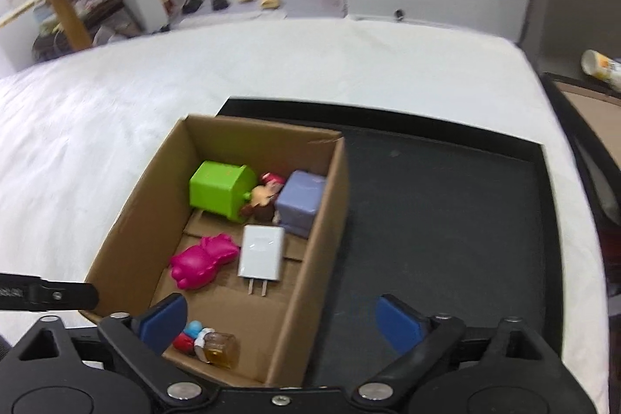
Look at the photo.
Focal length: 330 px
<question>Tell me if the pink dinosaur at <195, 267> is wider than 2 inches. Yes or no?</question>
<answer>no</answer>
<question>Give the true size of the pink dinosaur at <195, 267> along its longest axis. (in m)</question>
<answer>Around 0.062 meters long.</answer>
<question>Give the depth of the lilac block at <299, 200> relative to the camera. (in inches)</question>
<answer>The lilac block at <299, 200> sits about 11.0 inches away.</answer>
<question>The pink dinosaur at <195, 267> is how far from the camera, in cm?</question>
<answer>Its depth is about 26.9 centimeters.</answer>
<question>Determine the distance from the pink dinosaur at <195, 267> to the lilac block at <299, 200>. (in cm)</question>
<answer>About 10.6 centimeters, straight-line.</answer>
